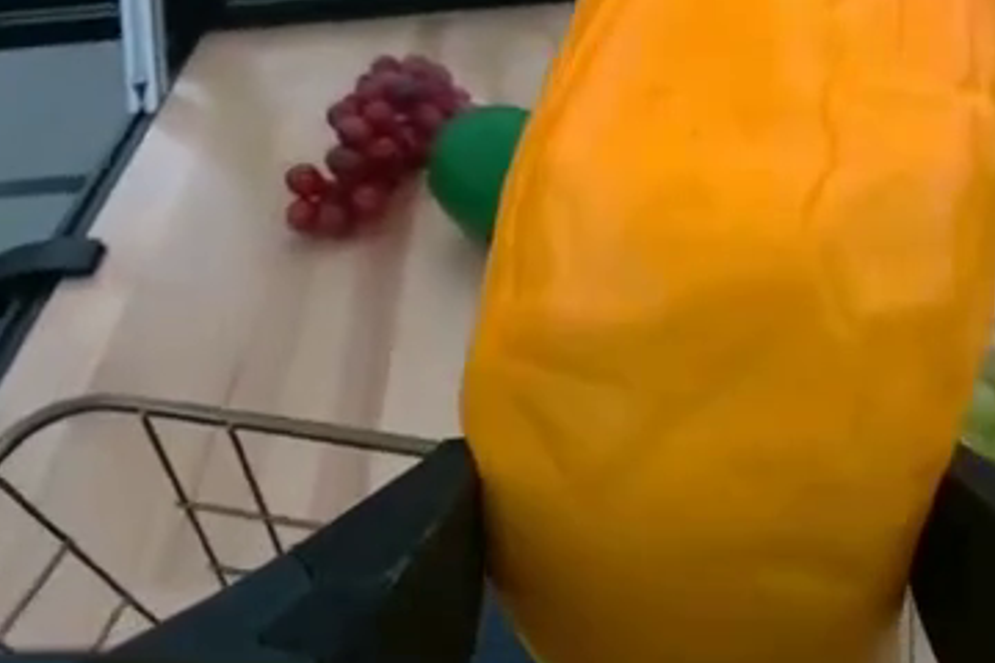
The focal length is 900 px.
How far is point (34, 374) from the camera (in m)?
0.41
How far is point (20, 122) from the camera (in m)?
2.21
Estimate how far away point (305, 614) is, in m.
0.06
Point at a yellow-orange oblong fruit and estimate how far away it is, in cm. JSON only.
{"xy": [742, 285], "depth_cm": 7.9}
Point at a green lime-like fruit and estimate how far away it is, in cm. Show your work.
Position in the image: (476, 136)
Opposite edges: (453, 219), (488, 105)
Size in pixels = √((488 - 453)² + (219 - 105)²) = 119 px
True size ≈ 5.8 cm
Distance from the camera = focal length × true size / size in pixels = 900 × 5.8 / 119 = 43.9 cm
